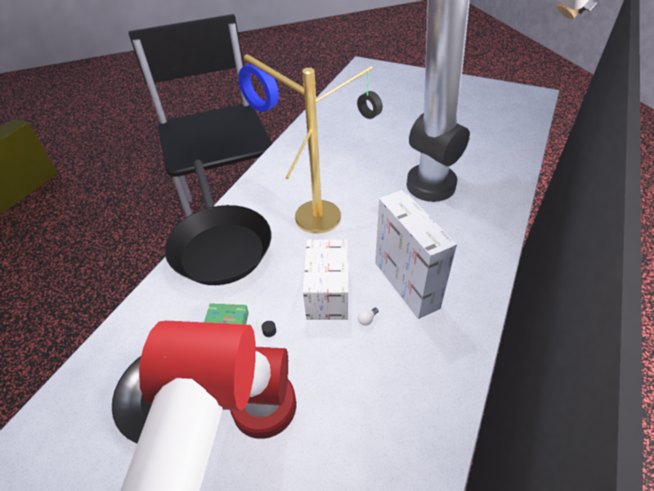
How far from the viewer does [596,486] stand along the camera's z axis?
42.6 cm

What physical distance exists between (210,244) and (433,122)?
0.585 meters

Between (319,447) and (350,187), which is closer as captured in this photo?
(319,447)

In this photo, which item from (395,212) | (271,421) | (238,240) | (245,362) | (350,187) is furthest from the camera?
(350,187)

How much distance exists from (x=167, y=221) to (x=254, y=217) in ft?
4.324

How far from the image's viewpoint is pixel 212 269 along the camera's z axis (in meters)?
1.007

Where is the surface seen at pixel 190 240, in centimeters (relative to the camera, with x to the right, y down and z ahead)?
(-32.5, -1.3, 107.4)

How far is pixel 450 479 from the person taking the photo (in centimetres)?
69.7

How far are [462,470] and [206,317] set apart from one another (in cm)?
52.9

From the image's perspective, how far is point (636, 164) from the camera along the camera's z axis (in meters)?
0.690

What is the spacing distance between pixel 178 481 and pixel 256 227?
2.427 ft

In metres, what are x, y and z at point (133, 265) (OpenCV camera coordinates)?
(-0.879, 0.091, 2.043)

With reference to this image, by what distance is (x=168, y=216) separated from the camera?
7.436 ft

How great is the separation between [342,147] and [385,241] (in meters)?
0.502

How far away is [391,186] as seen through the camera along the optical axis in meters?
1.192

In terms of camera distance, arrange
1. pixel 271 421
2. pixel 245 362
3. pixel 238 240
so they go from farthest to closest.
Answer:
1. pixel 238 240
2. pixel 271 421
3. pixel 245 362

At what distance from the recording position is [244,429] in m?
0.730

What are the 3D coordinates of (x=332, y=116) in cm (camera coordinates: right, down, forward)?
(1.7, -41.5, 144.8)

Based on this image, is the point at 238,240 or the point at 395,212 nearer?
the point at 395,212

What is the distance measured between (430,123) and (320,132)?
0.457 meters

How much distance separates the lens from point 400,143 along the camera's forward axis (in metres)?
1.330

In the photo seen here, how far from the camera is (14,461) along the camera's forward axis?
738mm

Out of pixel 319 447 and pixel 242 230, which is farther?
pixel 242 230
